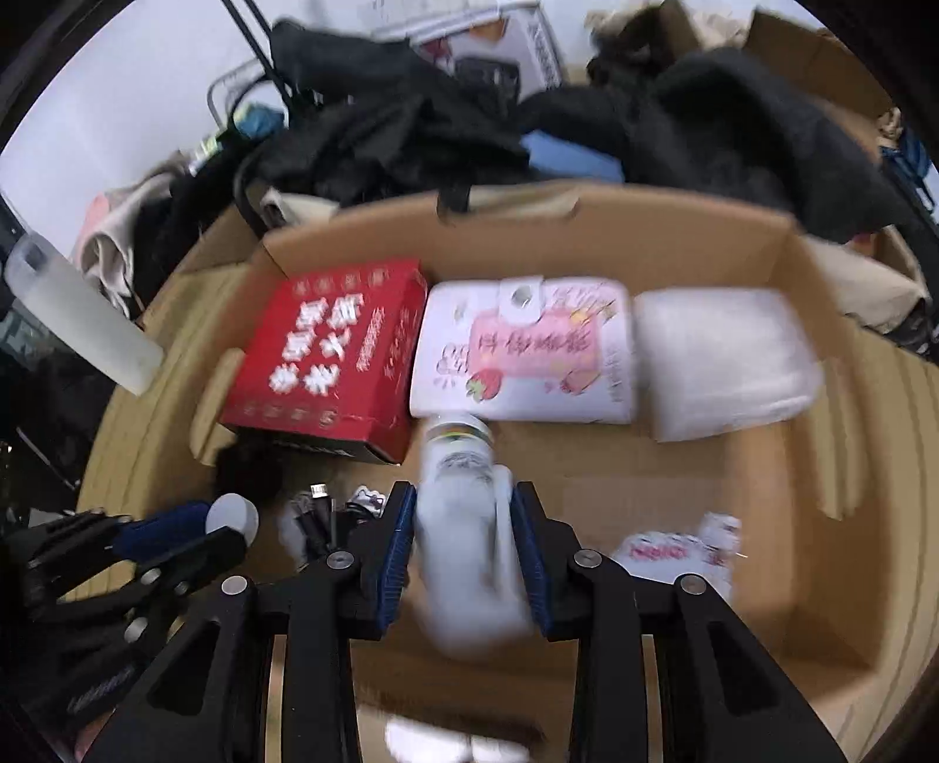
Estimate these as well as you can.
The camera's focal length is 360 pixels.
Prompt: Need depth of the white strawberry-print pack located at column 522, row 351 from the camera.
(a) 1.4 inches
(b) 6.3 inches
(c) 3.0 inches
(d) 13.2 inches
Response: b

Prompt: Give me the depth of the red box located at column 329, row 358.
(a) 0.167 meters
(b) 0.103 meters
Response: a

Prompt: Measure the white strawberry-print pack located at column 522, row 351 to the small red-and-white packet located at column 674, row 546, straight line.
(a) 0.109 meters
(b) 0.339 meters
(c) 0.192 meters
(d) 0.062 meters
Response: a

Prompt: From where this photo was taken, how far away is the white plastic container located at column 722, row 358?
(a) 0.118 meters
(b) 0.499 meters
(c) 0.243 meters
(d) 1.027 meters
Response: a

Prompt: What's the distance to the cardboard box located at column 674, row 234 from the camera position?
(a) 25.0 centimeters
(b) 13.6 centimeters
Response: b

